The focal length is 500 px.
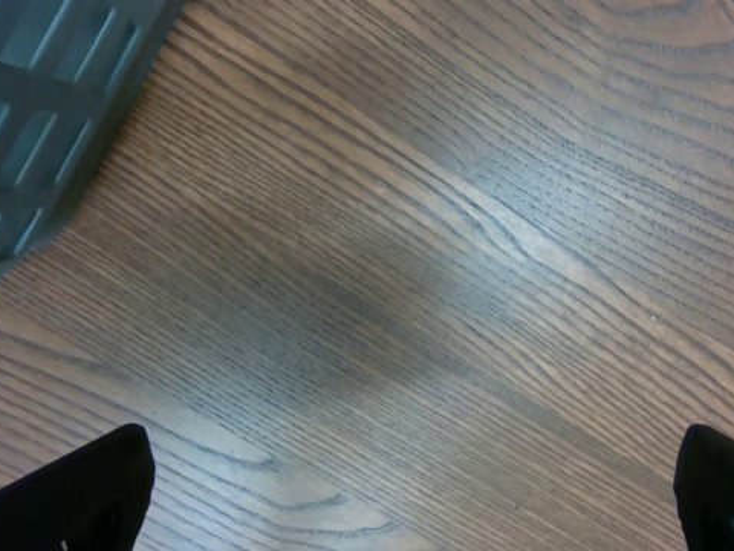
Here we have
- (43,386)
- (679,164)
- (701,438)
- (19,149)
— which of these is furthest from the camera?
(43,386)

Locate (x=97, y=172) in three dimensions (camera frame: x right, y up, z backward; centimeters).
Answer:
(-11.9, 4.6, -23.0)

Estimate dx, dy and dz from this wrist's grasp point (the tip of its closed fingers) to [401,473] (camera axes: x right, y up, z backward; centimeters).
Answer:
(1.1, -6.5, -15.2)

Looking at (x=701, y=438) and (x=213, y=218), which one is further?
(x=213, y=218)

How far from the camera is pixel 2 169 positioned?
180mm

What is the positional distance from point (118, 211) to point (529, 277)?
19.1 cm

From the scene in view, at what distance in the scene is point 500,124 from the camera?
0.726 feet

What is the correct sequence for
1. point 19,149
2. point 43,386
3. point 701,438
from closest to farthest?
point 701,438
point 19,149
point 43,386

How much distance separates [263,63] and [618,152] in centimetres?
16.6

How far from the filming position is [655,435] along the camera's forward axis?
0.788 feet

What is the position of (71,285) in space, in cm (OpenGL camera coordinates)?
(-13.4, -0.5, -23.7)

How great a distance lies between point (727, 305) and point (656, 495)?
10.5 centimetres

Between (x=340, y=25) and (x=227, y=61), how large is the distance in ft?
0.170

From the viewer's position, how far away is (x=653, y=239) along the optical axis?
8.91 inches

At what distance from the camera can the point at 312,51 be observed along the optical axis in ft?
0.721

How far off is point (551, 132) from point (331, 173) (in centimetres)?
10.2

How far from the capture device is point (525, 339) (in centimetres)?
23.5

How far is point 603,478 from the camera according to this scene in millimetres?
244

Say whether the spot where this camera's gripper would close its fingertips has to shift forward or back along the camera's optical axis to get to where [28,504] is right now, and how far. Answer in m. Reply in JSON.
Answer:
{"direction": "back", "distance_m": 0.027}

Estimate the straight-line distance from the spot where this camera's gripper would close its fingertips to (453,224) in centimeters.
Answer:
14.9

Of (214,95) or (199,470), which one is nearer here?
(214,95)

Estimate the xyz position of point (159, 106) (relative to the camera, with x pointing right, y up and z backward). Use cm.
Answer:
(-9.0, 7.4, -22.5)

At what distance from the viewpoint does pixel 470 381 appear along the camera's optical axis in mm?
239

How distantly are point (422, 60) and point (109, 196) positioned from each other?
0.500 ft

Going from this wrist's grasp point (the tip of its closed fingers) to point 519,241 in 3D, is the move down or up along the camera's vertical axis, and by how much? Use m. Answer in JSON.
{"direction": "up", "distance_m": 0.050}

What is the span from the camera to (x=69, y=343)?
24.1cm

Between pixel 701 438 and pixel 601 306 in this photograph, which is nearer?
pixel 701 438
